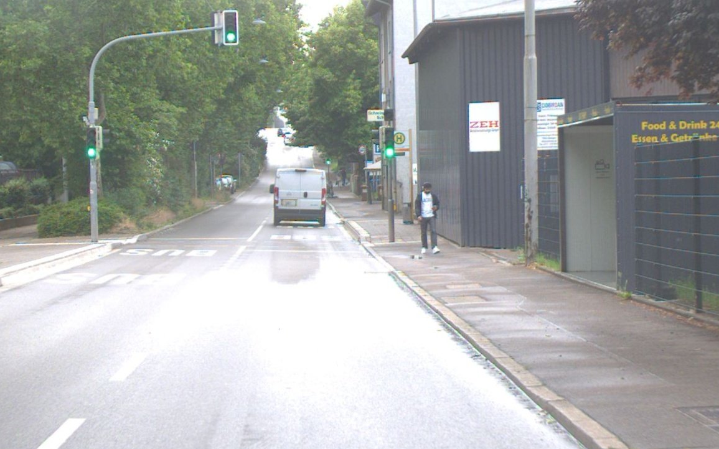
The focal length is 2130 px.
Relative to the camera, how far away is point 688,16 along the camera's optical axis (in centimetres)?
2000

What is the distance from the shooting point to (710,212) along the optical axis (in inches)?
912

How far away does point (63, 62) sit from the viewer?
215 ft

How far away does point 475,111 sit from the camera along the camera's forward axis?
5412cm

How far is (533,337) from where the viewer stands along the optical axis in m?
21.5

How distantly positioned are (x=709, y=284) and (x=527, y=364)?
7.78 metres

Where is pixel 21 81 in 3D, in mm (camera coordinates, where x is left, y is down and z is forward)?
(10323, -4362, 64968)

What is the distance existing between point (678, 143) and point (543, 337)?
16.9 ft

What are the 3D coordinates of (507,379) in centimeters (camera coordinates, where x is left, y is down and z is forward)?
(-121, 127, 1751)

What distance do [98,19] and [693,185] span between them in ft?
142

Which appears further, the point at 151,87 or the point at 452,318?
the point at 151,87

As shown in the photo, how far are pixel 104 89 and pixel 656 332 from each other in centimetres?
4762

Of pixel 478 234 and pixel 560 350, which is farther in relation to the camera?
pixel 478 234

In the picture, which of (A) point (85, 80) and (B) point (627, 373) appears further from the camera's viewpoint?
(A) point (85, 80)

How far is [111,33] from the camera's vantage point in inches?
2607

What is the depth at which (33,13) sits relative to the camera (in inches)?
2556

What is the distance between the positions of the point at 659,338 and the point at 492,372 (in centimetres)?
280

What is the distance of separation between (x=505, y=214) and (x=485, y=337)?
103 ft

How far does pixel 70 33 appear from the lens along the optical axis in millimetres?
66231

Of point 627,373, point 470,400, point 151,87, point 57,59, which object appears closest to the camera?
point 470,400

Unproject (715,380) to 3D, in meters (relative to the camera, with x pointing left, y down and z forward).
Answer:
(-2.66, 1.16, 16.01)

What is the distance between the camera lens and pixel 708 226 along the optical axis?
2308 centimetres

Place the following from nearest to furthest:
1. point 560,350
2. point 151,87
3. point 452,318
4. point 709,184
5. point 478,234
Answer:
point 560,350, point 709,184, point 452,318, point 478,234, point 151,87
